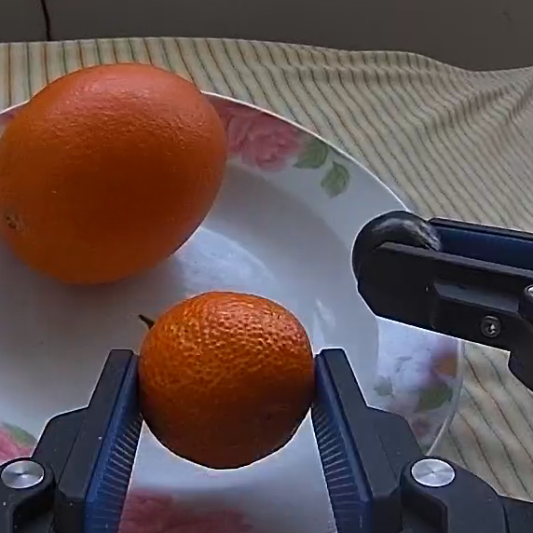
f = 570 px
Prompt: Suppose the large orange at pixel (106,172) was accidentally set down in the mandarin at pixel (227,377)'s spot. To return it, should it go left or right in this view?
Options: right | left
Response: left

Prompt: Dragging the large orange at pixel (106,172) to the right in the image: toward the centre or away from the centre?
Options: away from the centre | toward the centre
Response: toward the centre

